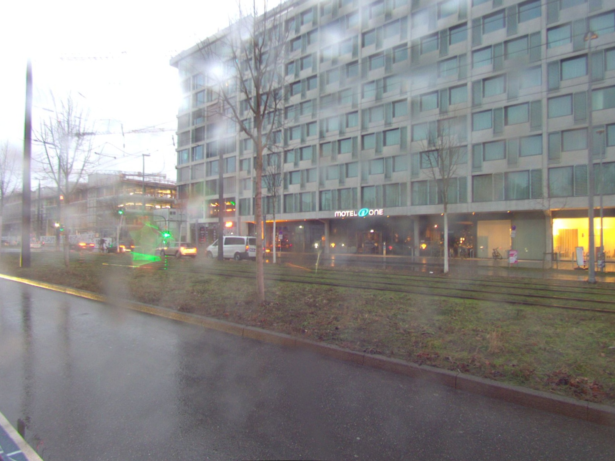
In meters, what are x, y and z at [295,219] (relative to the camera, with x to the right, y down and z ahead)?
(-1.50, -1.37, 48.16)

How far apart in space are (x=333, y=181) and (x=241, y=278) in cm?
3366

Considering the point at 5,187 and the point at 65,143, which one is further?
the point at 5,187

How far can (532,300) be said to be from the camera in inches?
328

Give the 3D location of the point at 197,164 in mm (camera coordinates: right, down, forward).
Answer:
(-18836, -10937, 64833)

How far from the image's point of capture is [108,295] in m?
8.63

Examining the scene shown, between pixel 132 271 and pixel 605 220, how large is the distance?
3499cm

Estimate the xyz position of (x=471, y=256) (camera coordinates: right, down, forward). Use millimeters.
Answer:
(16001, 2411, 38362)

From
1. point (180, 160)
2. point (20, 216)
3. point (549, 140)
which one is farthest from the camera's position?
point (180, 160)

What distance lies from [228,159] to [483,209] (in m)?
38.9

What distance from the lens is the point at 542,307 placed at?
7499 millimetres

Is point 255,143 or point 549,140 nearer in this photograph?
point 255,143

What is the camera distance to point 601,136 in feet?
98.8

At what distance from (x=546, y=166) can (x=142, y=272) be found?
1250 inches

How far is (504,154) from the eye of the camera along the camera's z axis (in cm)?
3431

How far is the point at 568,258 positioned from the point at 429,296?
101ft

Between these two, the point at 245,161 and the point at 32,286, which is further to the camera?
the point at 245,161

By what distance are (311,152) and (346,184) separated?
687 centimetres

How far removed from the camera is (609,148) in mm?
29813

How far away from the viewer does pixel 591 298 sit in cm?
883

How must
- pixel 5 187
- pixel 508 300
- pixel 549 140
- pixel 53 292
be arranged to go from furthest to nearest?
pixel 549 140
pixel 5 187
pixel 53 292
pixel 508 300

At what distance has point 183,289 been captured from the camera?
9794 millimetres

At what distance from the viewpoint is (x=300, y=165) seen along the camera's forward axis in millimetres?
48226
